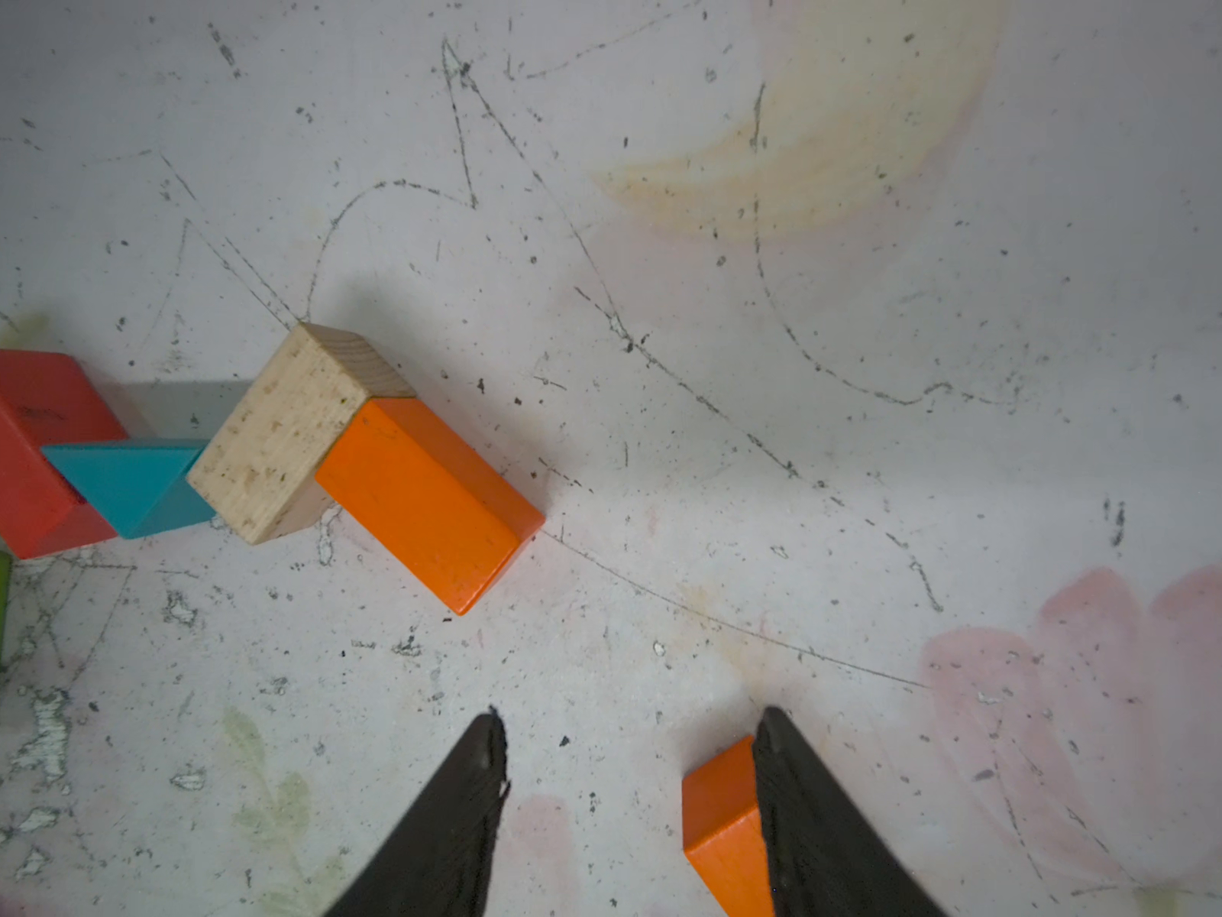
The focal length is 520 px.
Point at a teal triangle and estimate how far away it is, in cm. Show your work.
Pixel: (127, 485)
Endpoints: (126, 440), (132, 538)
Apparent size = sqrt((132 - 126)^2 + (538 - 440)^2) = 98 px
Physical size: about 2.8 cm
Depth = focal length * physical size / apparent size = 520 * 2.8 / 98 = 14.9 cm
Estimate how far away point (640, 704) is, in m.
0.179
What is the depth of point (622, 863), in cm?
18.4
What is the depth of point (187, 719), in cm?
19.7
